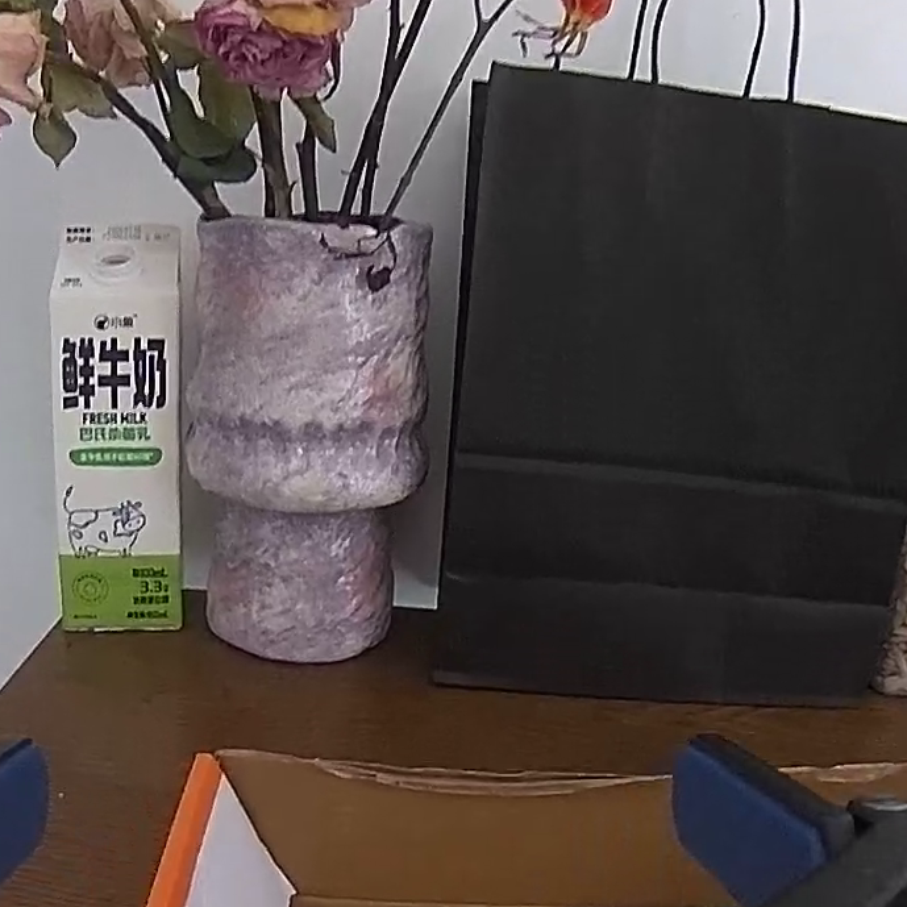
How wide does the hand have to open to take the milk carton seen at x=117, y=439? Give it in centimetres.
My estimate is 7.0 cm.

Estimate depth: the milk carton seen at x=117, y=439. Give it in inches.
I'd estimate 20.8 in.

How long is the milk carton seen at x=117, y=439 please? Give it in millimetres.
Probably 233 mm.

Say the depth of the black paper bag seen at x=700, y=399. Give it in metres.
Depth: 0.477 m.

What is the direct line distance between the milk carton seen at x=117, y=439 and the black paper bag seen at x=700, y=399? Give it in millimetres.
310 mm

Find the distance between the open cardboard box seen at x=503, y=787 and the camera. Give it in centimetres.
It's about 32.6 cm away.

